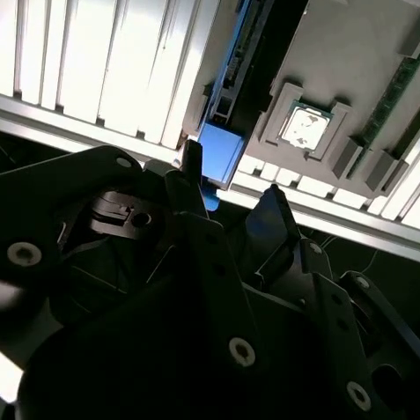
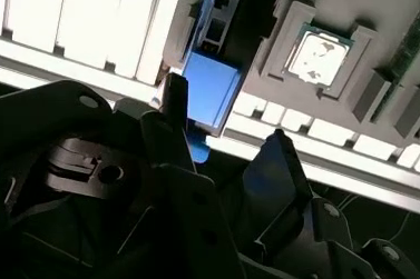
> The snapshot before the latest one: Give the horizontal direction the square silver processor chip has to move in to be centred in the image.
Left.
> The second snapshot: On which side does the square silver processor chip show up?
Right.
